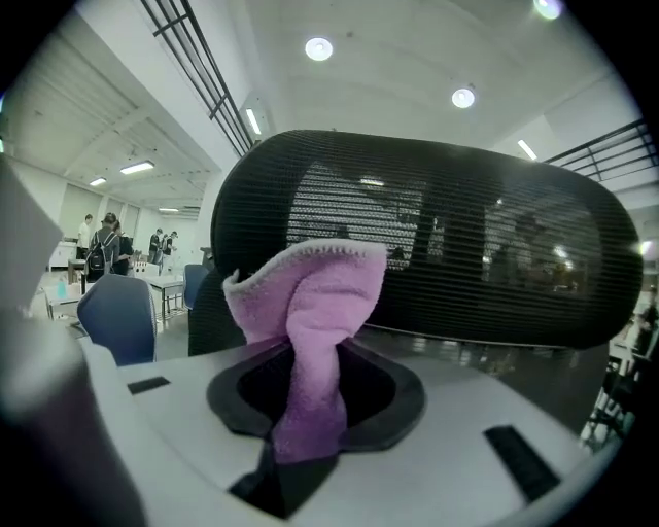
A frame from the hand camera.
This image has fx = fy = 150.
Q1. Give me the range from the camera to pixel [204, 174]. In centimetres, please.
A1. 228.2

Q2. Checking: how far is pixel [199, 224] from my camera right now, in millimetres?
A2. 1913

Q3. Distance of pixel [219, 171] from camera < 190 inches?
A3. yes

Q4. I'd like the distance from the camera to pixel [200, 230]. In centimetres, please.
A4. 192.0

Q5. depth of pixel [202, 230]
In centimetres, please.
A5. 192.8

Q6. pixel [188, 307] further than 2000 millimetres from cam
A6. no

